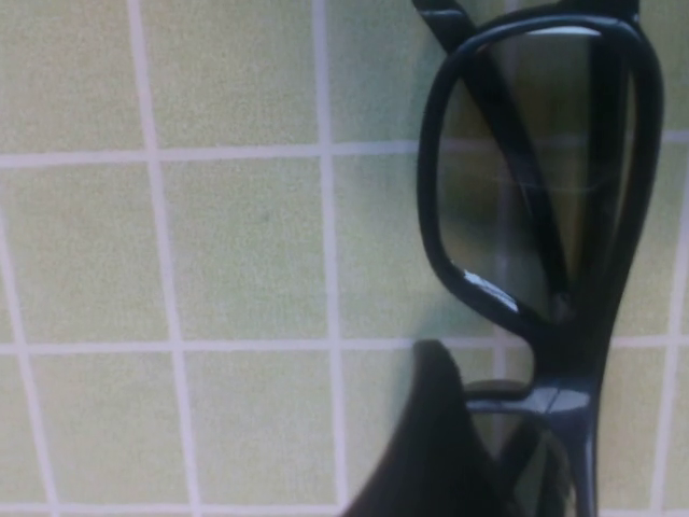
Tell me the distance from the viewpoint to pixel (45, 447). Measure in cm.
about 18.3 centimetres
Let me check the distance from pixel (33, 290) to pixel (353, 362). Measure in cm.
about 8.5 centimetres
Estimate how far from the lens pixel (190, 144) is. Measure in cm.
about 15.9 centimetres
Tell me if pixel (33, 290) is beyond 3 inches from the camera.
yes
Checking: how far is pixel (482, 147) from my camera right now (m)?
about 0.156 metres
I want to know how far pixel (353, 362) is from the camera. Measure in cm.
about 17.3 centimetres
